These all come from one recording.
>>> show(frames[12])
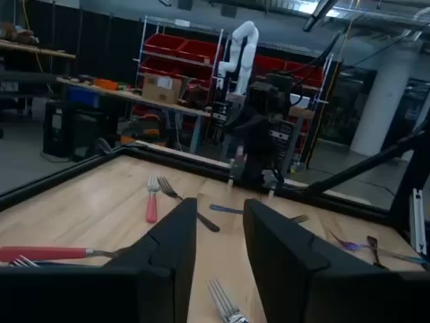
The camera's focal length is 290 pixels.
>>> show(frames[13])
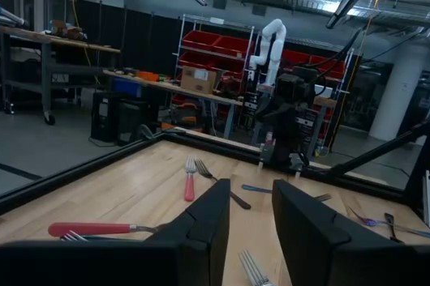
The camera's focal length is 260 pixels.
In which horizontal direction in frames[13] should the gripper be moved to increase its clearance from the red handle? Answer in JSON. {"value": "right"}
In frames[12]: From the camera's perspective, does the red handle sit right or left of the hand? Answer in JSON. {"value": "left"}
